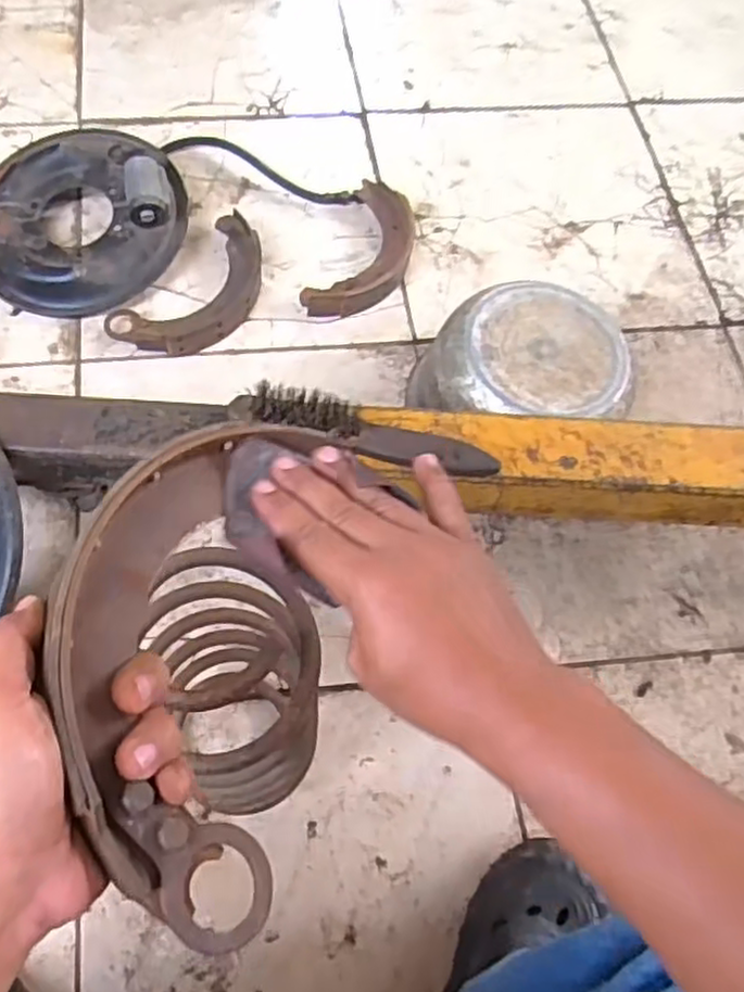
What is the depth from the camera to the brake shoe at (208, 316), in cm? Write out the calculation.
Edges: (112, 339), (247, 222)
True size across the view ≈ 21.7 cm
Apparent size = √((247 - 112)² + (339 - 222)²) = 179 px
Focal length ≈ 760 px
Distance from the camera = focal length × true size / apparent size = 760 × 21.7 / 179 = 92.1 cm
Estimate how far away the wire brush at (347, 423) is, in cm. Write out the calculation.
Edges: (242, 396), (499, 473)
True size across the view ≈ 23.1 cm
Apparent size = √((499 - 242)² + (473 - 396)²) = 268 px
Distance from the camera = focal length × true size / apparent size = 760 × 23.1 / 268 = 65.5 cm
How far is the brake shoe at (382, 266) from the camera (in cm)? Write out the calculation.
Edges: (386, 184), (313, 317)
True size across the view ≈ 19.1 cm
Apparent size = √((386 - 313)² + (317 - 184)²) = 152 px
Distance from the camera = focal length × true size / apparent size = 760 × 19.1 / 152 = 95.5 cm
